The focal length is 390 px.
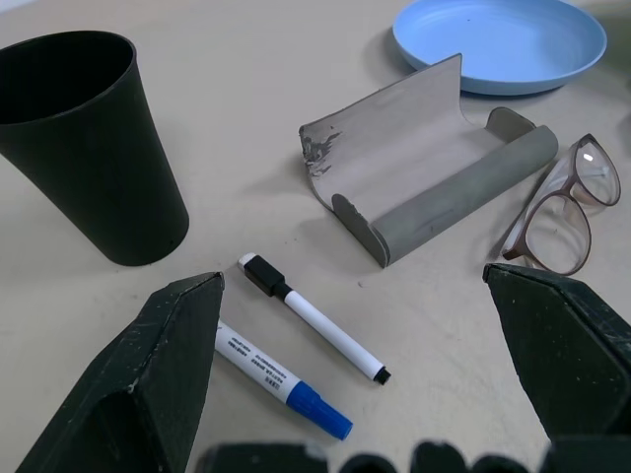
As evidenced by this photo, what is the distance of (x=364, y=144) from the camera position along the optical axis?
275 millimetres

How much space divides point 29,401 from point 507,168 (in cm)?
29.8

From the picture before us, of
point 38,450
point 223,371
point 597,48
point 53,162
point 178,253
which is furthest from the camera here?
point 597,48

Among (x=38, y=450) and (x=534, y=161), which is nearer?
(x=38, y=450)

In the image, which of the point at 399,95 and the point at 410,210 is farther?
the point at 399,95

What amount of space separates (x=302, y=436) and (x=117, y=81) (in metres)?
0.175

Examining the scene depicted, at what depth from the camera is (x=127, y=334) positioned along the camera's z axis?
6.9cm

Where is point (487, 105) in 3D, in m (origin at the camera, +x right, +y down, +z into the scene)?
(0.145, -0.113, 0.327)

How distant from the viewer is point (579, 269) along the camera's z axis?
8.85 inches

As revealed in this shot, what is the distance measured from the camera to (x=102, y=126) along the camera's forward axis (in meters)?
0.162

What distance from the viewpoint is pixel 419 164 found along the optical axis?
0.923 feet

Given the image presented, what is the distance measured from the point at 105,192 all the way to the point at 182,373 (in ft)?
0.474

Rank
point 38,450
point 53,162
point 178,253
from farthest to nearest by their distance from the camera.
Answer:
1. point 178,253
2. point 53,162
3. point 38,450

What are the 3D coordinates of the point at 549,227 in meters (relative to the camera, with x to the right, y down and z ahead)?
(0.147, -0.008, 0.244)

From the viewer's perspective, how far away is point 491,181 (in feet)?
0.791

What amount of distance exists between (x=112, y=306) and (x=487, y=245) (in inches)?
8.80

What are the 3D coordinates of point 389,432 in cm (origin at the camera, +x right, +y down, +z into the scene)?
(3.4, 8.9, 17.9)

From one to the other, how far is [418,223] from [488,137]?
126 millimetres

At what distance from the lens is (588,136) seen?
0.841ft

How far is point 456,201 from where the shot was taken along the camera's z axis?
230 mm

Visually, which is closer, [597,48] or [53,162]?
[53,162]

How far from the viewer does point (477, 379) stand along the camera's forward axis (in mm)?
191

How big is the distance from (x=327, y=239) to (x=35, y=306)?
176mm
